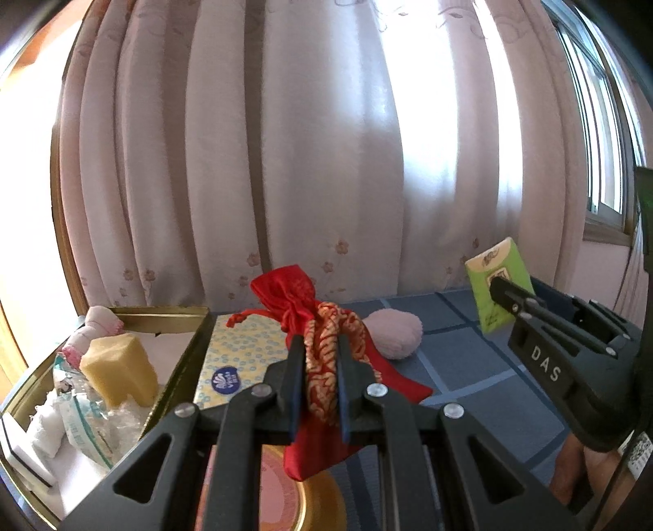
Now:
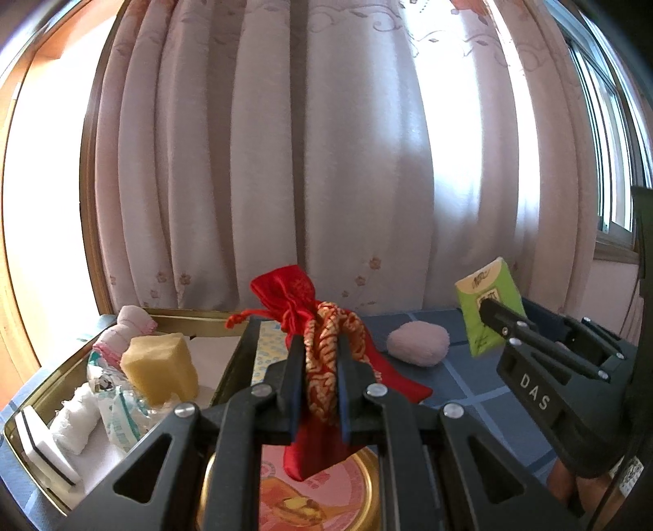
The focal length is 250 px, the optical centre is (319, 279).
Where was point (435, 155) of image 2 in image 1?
[404, 129]
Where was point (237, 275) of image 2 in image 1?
[200, 267]
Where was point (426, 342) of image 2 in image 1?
[395, 331]
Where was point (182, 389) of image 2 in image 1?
[138, 390]
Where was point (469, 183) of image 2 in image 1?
[444, 159]
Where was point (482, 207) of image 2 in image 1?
[459, 184]
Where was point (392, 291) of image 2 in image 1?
[363, 275]
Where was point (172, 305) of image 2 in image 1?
[141, 303]
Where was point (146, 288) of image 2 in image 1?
[115, 287]
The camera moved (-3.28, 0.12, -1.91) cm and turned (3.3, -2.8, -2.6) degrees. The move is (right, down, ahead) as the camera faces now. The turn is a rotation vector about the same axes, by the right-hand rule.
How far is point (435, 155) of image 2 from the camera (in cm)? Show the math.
Match in image 1: (404, 129)
Lens distortion: too large to triangulate
Depth ≈ 31.7 cm
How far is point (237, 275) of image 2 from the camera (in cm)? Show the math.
Match in image 1: (200, 267)
Lens distortion: too large to triangulate
Depth ≈ 35.7 cm
